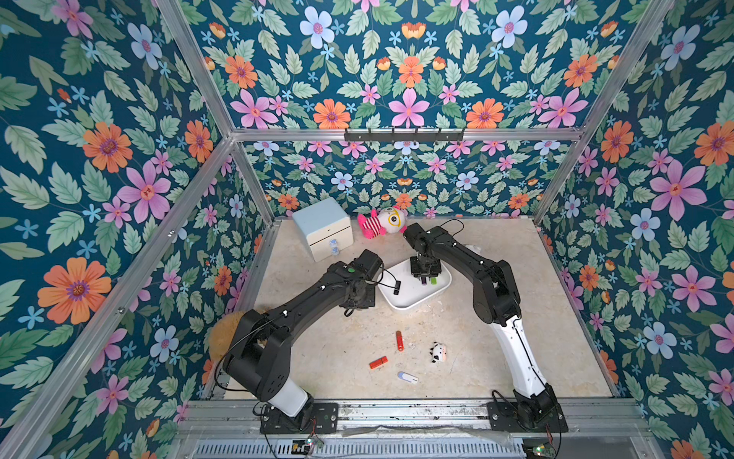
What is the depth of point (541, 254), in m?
1.12
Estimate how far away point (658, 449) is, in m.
0.71
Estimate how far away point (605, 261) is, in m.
0.89
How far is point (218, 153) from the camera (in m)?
0.87
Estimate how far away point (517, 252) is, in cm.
112.2
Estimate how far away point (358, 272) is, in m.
0.64
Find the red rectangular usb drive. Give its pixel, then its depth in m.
(382, 360), 0.850 m
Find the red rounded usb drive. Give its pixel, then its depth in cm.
(398, 334), 90.0 cm
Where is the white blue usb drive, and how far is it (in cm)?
(401, 374), 82.3 cm
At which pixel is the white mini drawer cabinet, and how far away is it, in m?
(327, 228), 1.007 m
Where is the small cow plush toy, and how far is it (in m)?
(438, 351), 0.847 m
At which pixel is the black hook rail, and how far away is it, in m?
(437, 136), 0.943 m
